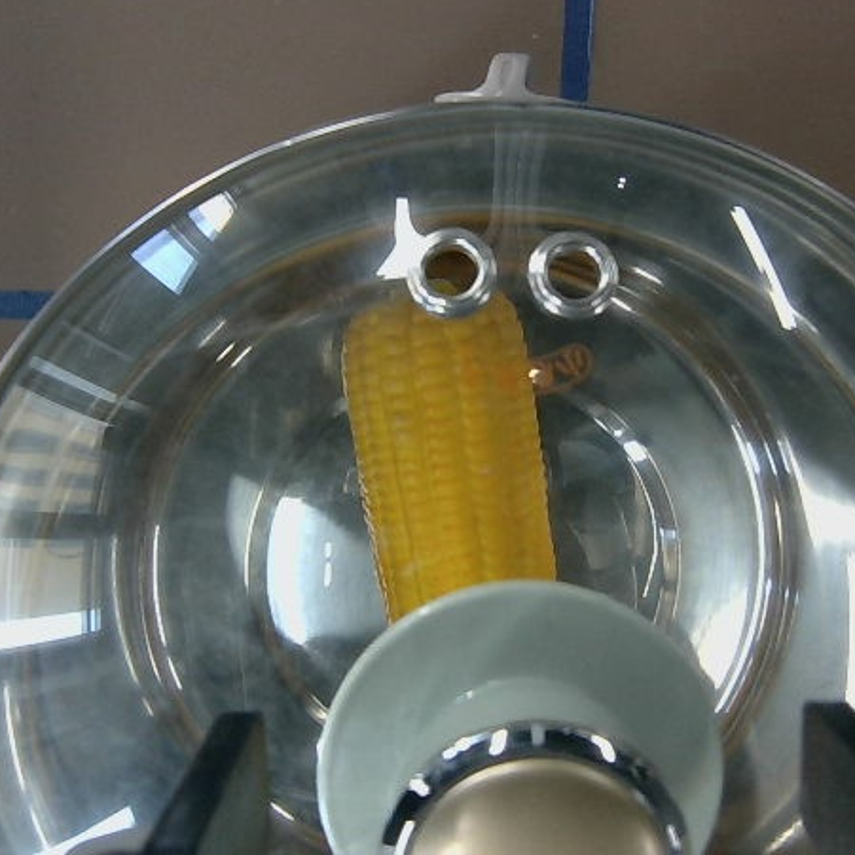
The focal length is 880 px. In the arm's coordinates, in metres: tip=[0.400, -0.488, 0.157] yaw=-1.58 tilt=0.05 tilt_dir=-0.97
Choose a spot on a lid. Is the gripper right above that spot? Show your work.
Lid: pixel (105, 476)
Where the gripper would land: (527, 723)
Error right in the picture ≈ -0.091 m
Error up in the picture ≈ 0.040 m
Picture right, in the arm's axes = (cos(yaw), sin(yaw)) = (cos(-1.58), sin(-1.58)) = (-0.009, -1.000)
Picture up, in the arm's axes = (-sin(yaw), cos(yaw)) = (1.000, -0.009)
Move = error right × picture right + error up × picture up = -0.091 × (-0.009, -1.000) + 0.040 × (1.000, -0.009) = (0.041, 0.091) m
Goal = tip + move = (0.400, -0.488) + (0.041, 0.091) = (0.441, -0.397) m
Distance to move = √(0.041² + 0.091²) = 0.100 m
Lined up (within 0.02 m)? 0.100 ≥ 0.02, so no
